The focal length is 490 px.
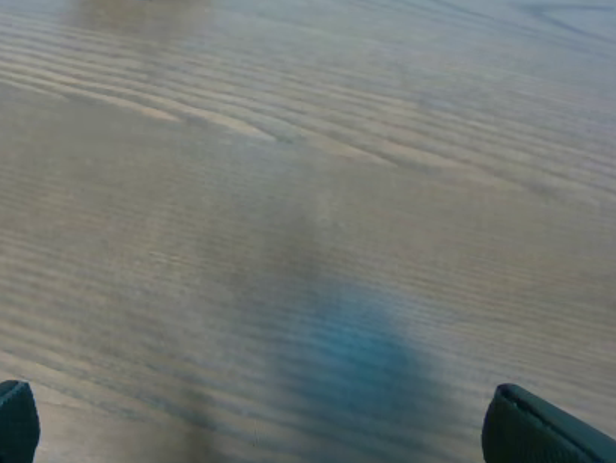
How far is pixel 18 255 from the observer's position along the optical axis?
0.226 meters

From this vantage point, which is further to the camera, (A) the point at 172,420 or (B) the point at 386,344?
(B) the point at 386,344

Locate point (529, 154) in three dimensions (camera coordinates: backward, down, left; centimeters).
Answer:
(-34.1, -5.1, -14.6)

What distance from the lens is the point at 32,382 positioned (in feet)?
0.632

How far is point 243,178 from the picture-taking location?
282 mm

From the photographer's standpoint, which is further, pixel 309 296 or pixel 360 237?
pixel 360 237

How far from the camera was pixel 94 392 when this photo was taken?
195mm

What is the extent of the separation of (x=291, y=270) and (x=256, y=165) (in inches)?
2.97

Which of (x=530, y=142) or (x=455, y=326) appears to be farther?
(x=530, y=142)

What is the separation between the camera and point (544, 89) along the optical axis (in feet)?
1.294

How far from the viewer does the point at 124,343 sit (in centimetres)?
21.0

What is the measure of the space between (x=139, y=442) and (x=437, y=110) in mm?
284

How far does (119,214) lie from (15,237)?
5.2 centimetres

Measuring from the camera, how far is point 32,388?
191 millimetres

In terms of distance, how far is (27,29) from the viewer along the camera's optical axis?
335 millimetres

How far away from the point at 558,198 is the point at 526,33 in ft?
0.655

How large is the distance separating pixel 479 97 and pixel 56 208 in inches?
11.80

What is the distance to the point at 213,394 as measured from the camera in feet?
0.672

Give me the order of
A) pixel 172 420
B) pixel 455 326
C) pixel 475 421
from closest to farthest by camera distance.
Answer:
pixel 172 420 → pixel 475 421 → pixel 455 326

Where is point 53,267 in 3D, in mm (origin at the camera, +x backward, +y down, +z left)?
(-226, 18, 124)

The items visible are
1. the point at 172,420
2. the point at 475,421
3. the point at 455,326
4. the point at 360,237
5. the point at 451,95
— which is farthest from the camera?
the point at 451,95

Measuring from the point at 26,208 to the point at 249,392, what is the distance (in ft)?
0.496

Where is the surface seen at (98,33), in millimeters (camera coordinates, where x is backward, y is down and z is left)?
(-345, -145, 154)
